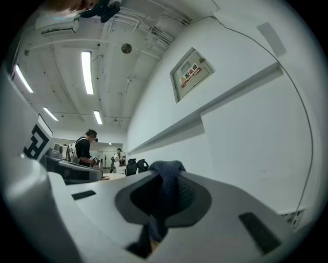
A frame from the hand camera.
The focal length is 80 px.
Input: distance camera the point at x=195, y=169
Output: approx. 2.3 ft
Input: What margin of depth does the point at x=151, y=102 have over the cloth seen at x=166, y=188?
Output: approx. 4.2 ft
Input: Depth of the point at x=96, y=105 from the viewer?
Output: approx. 8.5 ft
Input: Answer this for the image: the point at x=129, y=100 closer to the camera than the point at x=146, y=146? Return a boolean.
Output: false
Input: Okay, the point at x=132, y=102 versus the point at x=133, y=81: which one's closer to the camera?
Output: the point at x=133, y=81
